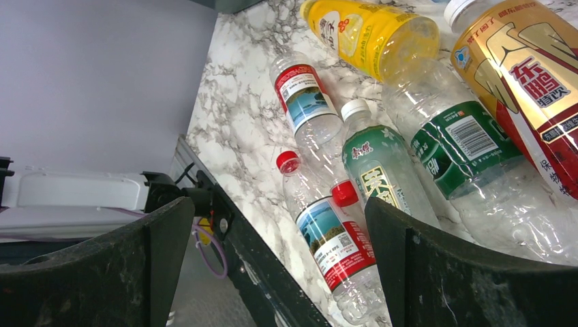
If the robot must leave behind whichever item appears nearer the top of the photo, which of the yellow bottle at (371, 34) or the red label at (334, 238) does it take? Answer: The red label.
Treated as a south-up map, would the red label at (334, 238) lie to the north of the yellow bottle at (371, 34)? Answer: Yes.
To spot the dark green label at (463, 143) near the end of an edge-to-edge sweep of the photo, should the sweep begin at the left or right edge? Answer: Left.
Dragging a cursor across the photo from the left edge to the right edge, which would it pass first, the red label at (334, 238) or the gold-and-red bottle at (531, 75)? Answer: The red label.
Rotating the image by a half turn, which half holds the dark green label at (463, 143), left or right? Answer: Left.
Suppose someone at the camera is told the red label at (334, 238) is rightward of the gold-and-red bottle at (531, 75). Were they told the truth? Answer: No.
